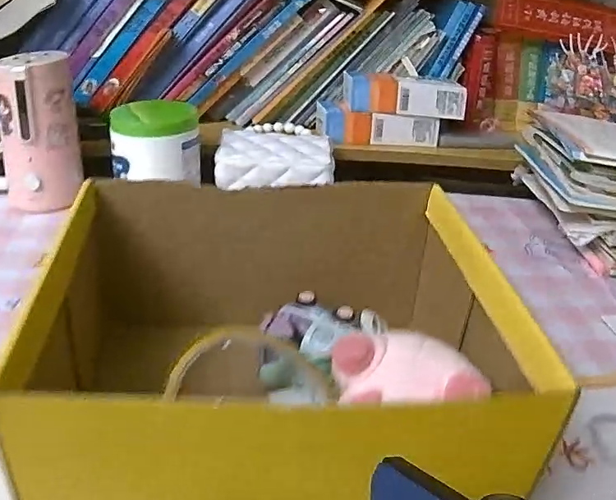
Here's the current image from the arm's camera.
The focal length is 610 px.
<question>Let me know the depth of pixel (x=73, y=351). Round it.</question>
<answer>It's roughly 33 cm from the lens.</answer>
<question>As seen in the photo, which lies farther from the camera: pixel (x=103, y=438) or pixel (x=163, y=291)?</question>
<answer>Pixel (x=163, y=291) lies farther out.</answer>
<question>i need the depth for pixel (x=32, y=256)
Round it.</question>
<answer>Its depth is about 53 cm.</answer>
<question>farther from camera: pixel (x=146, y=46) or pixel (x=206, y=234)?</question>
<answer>Pixel (x=146, y=46).</answer>
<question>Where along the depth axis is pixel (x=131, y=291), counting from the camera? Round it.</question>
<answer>43 cm or so.</answer>
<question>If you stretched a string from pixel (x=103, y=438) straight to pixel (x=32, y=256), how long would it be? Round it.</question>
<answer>They're about 36 cm apart.</answer>
